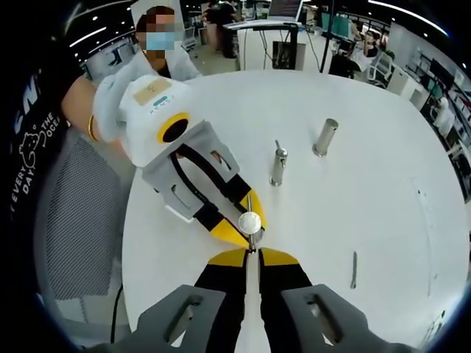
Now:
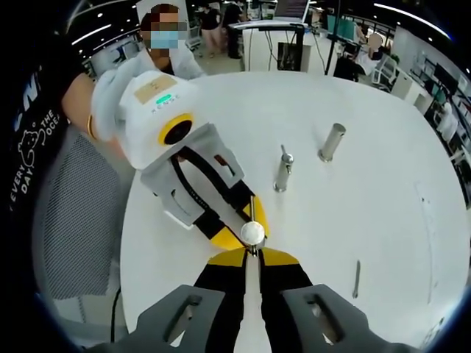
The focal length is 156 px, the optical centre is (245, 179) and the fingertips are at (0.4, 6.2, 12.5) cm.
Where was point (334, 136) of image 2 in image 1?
[327, 131]
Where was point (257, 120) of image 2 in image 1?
[253, 118]
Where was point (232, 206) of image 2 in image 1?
[230, 199]
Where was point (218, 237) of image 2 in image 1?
[217, 229]
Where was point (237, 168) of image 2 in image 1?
[233, 163]
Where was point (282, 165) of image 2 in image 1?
[277, 160]
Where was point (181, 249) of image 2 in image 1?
[182, 243]
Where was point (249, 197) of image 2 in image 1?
[246, 190]
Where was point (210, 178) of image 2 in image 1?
[208, 173]
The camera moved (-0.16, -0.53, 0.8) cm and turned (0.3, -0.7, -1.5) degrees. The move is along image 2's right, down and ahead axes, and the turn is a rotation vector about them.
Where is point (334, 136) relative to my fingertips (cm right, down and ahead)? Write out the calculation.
Match in image 1: (327, 131)
Lens distortion: too large to triangulate
Depth by eye: about 18.2 cm
Right of the camera: about 12.1 cm
Down from the camera: about -5.9 cm
Offset = (right, down, depth) - fingertips = (12.1, -5.9, 18.2) - (0.4, 6.2, 12.5) = (11.7, -12.1, 5.7) cm
If I closed now, would that point be between the fingertips? no
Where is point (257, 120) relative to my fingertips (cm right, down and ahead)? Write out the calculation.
Match in image 1: (253, 118)
Lens distortion: small
Without the rotation = (253, 118) rotated by (-0.3, 0.7, 1.5) degrees = (256, 119)
Shift in x = 256 - 257 = -1 px, too small to triangulate
Depth by eye: about 27.6 cm
Right of the camera: about 2.4 cm
Down from the camera: about -11.0 cm
Offset = (right, down, depth) - fingertips = (2.4, -11.0, 27.6) - (0.4, 6.2, 12.5) = (2.0, -17.2, 15.1) cm
If I closed now, would that point be between the fingertips? no
